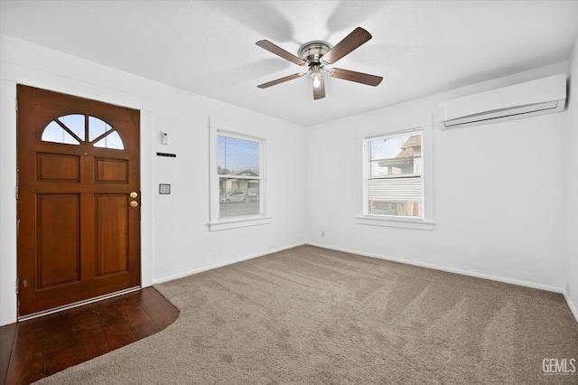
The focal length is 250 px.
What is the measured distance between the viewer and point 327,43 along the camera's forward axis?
2281 millimetres

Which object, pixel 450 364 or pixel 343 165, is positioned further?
pixel 343 165

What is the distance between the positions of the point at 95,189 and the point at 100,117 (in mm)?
789

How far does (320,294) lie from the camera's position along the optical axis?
2.78 m

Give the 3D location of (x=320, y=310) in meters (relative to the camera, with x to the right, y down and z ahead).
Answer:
(0.30, 1.15, 2.40)

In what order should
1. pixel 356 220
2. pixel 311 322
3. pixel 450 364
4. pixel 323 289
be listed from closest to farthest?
pixel 450 364 < pixel 311 322 < pixel 323 289 < pixel 356 220

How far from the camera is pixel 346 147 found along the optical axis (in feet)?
15.2

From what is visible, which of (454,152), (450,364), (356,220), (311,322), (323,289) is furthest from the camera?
(356,220)

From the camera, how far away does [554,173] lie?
9.09 ft

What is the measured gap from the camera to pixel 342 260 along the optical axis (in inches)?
160

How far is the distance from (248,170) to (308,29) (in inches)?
102

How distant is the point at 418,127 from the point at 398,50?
1654 mm

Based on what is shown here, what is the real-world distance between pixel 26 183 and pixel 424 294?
4.18 m

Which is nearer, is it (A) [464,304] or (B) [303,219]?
(A) [464,304]

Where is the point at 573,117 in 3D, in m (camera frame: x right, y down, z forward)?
(2.77, -0.72, 2.38)

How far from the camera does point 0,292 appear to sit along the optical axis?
85.0 inches

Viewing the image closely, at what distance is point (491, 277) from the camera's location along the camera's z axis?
3146mm

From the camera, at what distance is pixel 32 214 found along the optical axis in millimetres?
2311

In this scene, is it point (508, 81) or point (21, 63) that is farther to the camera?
point (508, 81)

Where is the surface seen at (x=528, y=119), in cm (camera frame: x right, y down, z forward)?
(282, -86, 288)

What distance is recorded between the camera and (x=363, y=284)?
3055 millimetres

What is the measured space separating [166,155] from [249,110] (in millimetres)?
1653

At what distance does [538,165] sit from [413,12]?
2415mm
